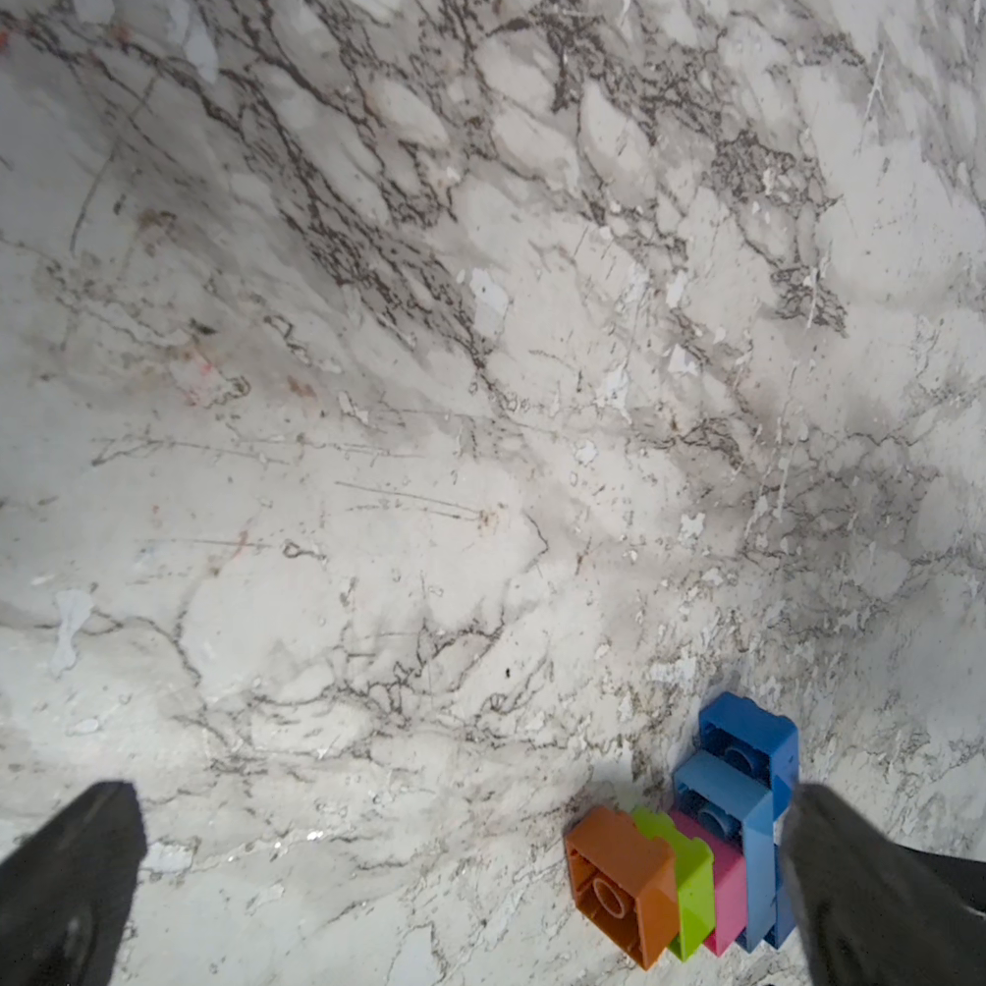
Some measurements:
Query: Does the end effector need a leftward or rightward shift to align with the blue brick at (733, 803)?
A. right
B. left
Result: A. right
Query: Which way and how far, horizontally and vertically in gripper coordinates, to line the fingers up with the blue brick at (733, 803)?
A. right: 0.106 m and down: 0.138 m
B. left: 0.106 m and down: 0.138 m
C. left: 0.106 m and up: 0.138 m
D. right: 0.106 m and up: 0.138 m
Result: A. right: 0.106 m and down: 0.138 m
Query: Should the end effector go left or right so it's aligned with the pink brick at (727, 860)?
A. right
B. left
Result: A. right
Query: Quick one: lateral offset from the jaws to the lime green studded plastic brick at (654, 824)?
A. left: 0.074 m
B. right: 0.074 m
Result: B. right: 0.074 m
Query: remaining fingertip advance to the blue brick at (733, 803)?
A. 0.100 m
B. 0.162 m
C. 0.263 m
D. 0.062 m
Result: A. 0.100 m
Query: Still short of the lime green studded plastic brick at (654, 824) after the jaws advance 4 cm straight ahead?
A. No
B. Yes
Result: B. Yes
